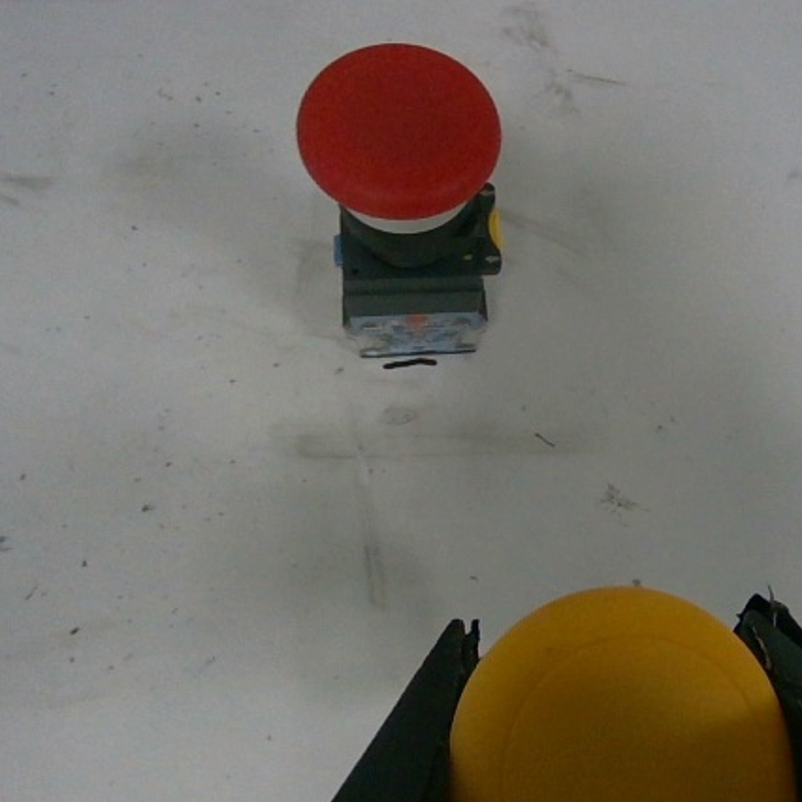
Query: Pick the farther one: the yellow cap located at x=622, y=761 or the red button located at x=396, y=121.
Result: Looks like the red button.
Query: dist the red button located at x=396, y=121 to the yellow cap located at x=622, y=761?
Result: Somewhere around 12.2 centimeters.
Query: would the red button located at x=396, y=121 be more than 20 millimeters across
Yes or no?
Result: Yes.
